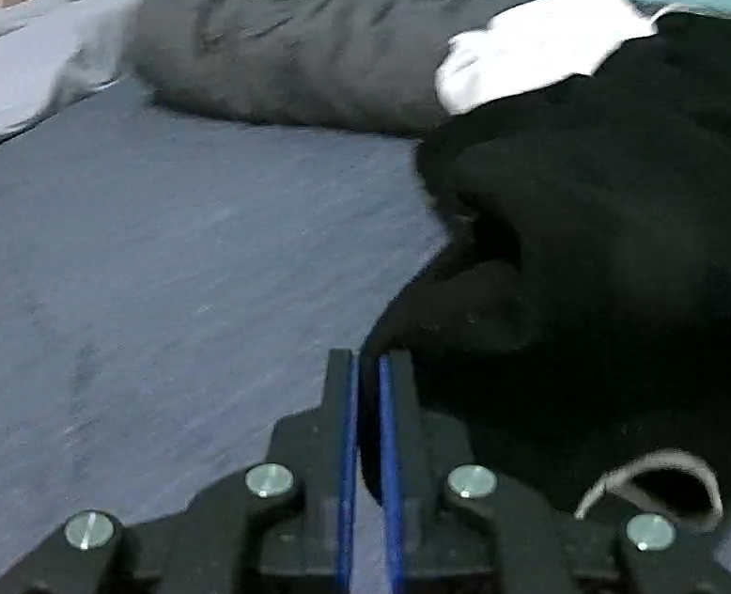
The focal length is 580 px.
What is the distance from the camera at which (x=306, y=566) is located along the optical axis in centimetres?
7.1

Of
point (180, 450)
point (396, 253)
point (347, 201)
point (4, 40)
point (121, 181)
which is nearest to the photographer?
point (180, 450)

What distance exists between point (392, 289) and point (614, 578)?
1.497 feet

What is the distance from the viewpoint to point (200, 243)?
23.92 inches

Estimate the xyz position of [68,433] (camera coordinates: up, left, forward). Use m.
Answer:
(-0.116, 0.235, 0.410)

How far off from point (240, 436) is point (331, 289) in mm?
173

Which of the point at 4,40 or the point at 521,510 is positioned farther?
the point at 4,40

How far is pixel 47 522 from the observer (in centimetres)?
34.6

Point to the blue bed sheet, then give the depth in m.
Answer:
(85, 309), 0.533 m

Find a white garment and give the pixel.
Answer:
(545,46)

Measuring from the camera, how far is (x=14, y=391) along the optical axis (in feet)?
1.458

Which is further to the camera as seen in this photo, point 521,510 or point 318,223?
point 318,223

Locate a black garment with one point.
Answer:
[639, 253]

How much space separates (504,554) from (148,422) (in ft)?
1.323

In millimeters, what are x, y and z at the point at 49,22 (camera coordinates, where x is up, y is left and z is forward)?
(618, 747, 1090)

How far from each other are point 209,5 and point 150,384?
0.655 meters

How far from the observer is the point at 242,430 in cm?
41.1

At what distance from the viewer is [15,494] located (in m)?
0.361

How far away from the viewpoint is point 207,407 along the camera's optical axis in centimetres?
43.0

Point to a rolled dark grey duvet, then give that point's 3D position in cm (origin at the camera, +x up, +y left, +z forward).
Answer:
[366,37], at (34.1, -0.2, 70.8)

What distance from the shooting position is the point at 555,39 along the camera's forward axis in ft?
1.878
